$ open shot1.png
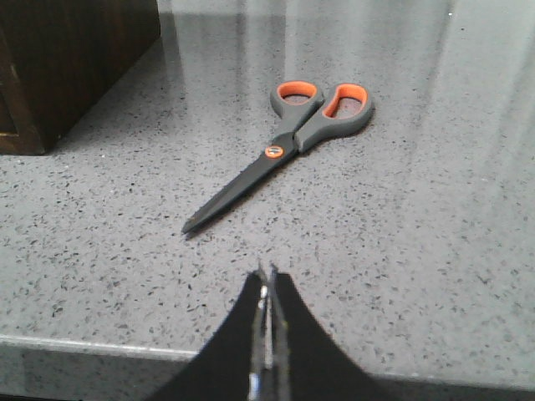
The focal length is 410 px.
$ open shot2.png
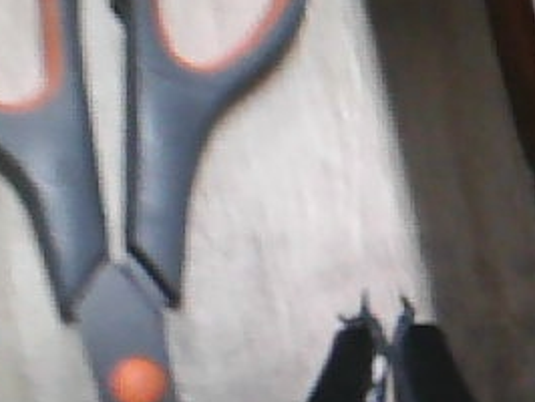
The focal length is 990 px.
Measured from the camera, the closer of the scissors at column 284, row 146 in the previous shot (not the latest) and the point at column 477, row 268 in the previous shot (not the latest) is the point at column 477, row 268 in the previous shot (not the latest).
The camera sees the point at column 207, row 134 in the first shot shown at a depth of 28.1 cm.
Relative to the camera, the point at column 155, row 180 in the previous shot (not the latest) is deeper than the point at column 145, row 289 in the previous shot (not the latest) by 6.3 cm.
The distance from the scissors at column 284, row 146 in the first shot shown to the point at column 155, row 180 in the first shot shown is 8.0 cm.
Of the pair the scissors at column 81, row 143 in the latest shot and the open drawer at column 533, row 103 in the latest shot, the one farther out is the scissors.
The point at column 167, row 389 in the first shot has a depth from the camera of 6.0 cm.
